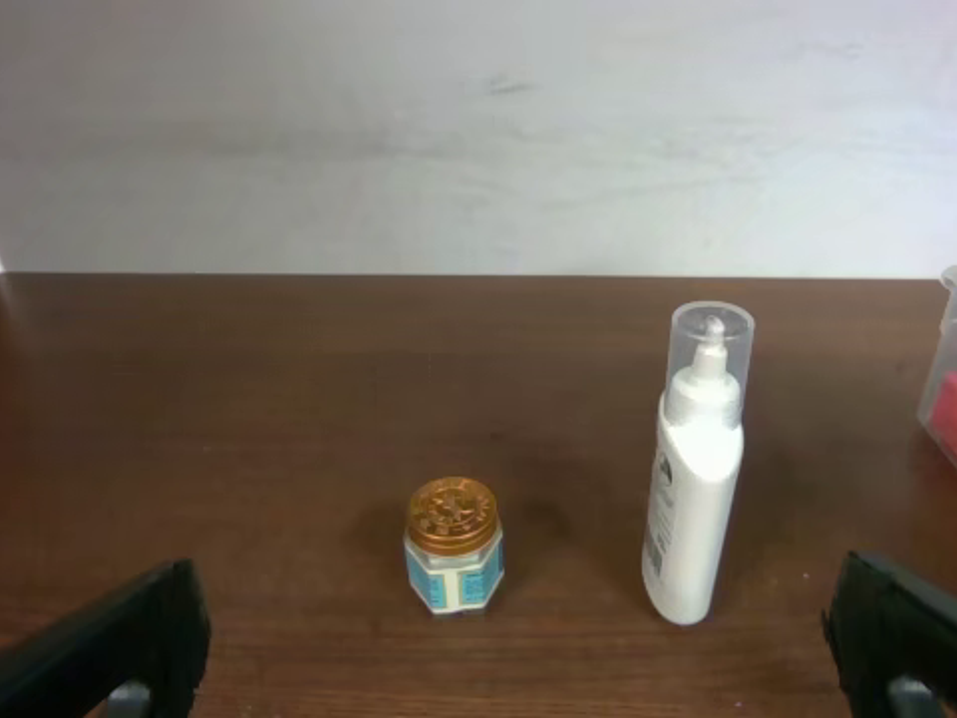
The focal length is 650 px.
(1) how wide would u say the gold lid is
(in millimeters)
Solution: ~38 mm.
